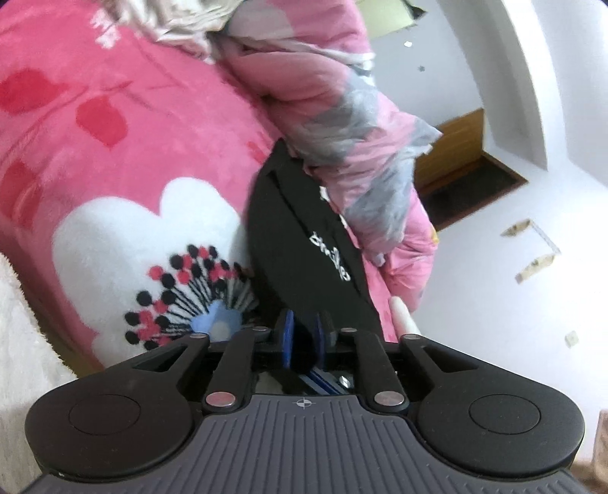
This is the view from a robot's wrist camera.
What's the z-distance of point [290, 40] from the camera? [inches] 17.3 inches or so.
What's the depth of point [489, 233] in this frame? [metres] The camera is 1.925 metres from point [489, 233].
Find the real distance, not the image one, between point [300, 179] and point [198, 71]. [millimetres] My estimate is 317 millimetres.
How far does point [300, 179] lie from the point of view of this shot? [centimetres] The depth is 60.0 centimetres.
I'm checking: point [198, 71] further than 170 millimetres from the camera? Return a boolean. True
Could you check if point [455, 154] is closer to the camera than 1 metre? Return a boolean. False
